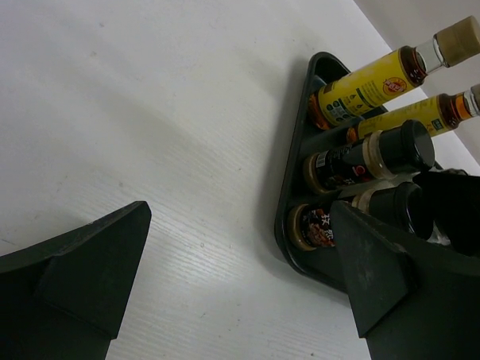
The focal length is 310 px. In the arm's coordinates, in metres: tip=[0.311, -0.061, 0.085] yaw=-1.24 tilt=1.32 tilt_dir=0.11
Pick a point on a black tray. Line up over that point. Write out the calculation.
Black tray: pixel (320, 265)
Going straight down, the gripper lands at: (169, 229)
Gap right in the image ≈ 0.148 m
Gap up in the image ≈ -0.017 m
Image right, in the arm's axes = (cos(yaw), sin(yaw)) = (cos(-1.24), sin(-1.24)) = (0.325, -0.946)
Image up, in the arm's axes = (-sin(yaw), cos(yaw)) = (0.946, 0.325)
Move = gap right × image right + gap up × image up = 0.148 × (0.325, -0.946) + (-0.017) × (0.946, 0.325) = (0.032, -0.146) m
Goal = tip + move = (0.311, -0.061) + (0.032, -0.146) = (0.343, -0.207) m
Length of the move = √(0.032² + (-0.146)²) = 0.149 m
Lined up to begin with (within 0.02 m)? 0.149 ≥ 0.02, so no
